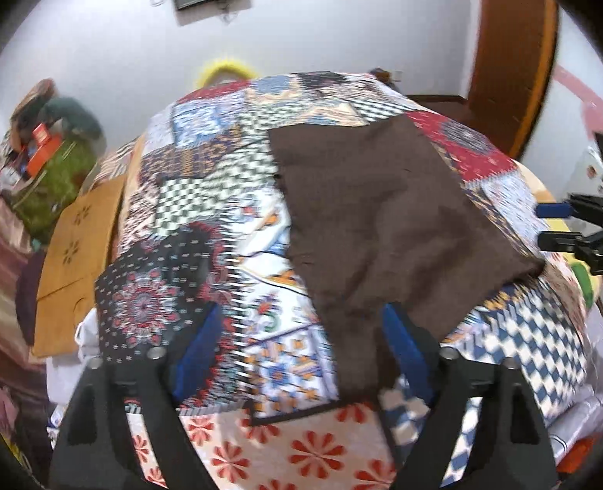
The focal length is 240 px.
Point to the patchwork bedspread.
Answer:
(232, 166)

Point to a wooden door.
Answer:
(511,69)

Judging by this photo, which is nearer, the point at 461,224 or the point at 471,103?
the point at 461,224

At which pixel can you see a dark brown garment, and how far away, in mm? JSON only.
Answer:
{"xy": [379, 209], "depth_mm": 252}

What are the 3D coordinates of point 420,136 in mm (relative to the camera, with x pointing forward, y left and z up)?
(331, -198, 180)

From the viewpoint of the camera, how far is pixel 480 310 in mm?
159

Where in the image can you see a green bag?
[50,177]

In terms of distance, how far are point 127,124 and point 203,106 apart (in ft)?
3.419

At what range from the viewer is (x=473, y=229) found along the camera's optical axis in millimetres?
221

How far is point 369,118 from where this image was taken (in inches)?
15.53

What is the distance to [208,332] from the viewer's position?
0.089 meters

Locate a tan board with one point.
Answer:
[81, 244]

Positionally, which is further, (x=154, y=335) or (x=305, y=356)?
(x=154, y=335)

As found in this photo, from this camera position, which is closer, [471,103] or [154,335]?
[154,335]

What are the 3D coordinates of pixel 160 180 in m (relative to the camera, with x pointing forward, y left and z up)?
(0.431, 0.302, 0.136)

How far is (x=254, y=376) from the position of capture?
6.93 inches

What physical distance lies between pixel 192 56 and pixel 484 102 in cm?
236.2

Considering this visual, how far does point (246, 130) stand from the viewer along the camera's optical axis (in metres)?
0.497

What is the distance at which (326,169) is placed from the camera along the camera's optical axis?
12.09 inches

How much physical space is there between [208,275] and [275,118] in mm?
416

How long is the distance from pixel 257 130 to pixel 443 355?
547 mm

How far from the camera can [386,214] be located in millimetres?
245
